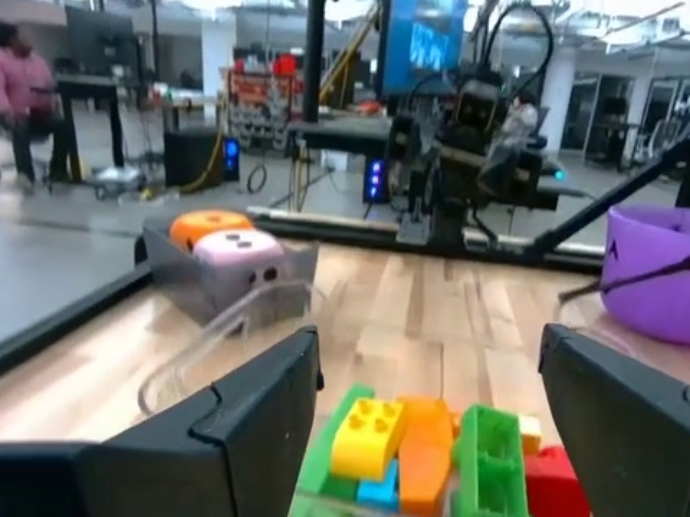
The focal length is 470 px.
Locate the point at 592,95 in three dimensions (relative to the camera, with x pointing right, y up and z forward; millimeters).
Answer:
(2456, 1618, 4389)

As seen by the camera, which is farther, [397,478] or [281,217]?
[281,217]

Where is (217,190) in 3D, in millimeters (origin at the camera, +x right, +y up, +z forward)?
(-1162, 630, 4451)

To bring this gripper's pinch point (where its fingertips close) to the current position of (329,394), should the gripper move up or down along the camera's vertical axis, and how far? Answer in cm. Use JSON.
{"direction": "down", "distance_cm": 9.5}

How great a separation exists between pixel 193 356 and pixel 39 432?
0.13 metres

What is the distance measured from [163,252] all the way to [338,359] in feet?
0.81

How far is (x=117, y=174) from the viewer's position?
13.848 feet

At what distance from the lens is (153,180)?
4289mm

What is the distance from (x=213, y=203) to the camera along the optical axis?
399.4cm

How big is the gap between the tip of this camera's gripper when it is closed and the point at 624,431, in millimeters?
45

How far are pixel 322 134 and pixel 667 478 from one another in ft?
4.12

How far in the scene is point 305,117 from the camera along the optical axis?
4.340 ft

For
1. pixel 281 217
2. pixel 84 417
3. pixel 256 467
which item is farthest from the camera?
pixel 281 217

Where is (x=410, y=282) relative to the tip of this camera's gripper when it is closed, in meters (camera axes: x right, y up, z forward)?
(0.071, -0.013, 0.534)

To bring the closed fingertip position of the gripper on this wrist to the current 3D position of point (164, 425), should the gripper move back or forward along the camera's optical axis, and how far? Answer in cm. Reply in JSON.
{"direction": "back", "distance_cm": 4.3}

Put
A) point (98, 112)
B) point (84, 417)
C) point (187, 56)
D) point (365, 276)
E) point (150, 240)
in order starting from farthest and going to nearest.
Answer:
1. point (187, 56)
2. point (98, 112)
3. point (365, 276)
4. point (150, 240)
5. point (84, 417)

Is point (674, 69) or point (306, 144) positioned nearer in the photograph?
point (306, 144)

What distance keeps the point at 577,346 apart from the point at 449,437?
0.767ft

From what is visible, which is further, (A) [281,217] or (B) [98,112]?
(B) [98,112]

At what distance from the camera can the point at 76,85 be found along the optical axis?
3830mm

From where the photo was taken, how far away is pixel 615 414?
0.07 metres

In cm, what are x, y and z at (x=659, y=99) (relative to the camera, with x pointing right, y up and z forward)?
(306.2, 155.3, 424.7)

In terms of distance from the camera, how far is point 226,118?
475.8 cm

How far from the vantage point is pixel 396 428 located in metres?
0.28

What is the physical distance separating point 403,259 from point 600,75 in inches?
183.79

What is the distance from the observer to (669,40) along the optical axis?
406.7 cm

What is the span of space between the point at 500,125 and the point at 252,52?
4.68 m
